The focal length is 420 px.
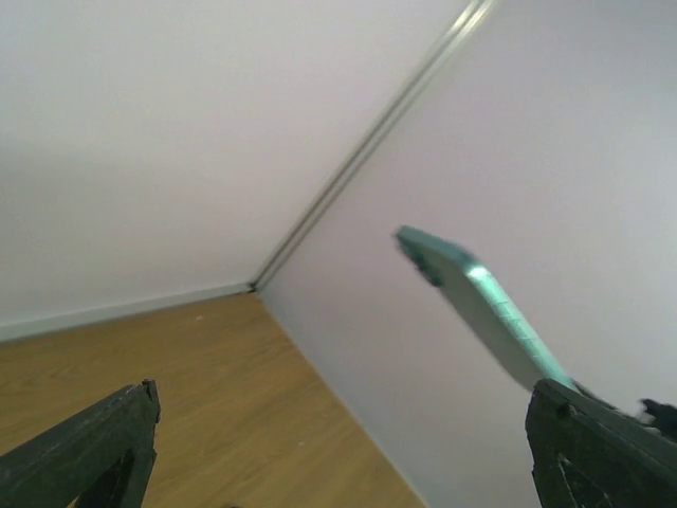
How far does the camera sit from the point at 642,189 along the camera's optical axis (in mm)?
623

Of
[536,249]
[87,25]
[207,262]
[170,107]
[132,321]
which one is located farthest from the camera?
[207,262]

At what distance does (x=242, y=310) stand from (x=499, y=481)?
1.908 feet

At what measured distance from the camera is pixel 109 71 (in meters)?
0.37

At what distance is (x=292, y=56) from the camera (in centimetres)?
51.5

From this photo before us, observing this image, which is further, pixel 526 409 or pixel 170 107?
pixel 526 409

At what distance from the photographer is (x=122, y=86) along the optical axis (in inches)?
15.37

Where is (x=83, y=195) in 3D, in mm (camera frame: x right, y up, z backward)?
(-281, 70, -455)

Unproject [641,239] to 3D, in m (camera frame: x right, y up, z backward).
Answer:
(0.466, 0.029, -0.628)

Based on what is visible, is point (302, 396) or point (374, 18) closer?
point (374, 18)

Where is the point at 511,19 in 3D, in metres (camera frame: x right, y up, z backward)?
(0.293, 0.401, -0.690)

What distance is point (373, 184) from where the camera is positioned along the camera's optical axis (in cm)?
82.4

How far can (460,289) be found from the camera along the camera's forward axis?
7.68 inches

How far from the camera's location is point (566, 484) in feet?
0.26

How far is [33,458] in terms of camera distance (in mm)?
61

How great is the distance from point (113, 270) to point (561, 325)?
0.71 m

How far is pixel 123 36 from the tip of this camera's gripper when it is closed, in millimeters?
393

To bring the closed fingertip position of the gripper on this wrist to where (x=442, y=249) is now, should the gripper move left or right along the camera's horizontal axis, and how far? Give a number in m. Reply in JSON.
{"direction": "right", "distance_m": 0.044}

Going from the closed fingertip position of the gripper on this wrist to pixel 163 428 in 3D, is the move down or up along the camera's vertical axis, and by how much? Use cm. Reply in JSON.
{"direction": "down", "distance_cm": 19.1}

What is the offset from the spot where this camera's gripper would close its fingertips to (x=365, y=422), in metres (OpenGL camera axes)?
(0.058, -0.303, -0.755)

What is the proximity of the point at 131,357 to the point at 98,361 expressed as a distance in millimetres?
45

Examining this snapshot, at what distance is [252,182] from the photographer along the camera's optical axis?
66.4 centimetres

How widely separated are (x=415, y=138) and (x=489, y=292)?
2.164 ft

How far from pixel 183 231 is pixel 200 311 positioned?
18.8cm

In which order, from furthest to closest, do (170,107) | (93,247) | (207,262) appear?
(207,262), (93,247), (170,107)

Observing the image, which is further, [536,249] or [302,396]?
[302,396]

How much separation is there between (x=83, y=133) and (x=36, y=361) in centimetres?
29.6
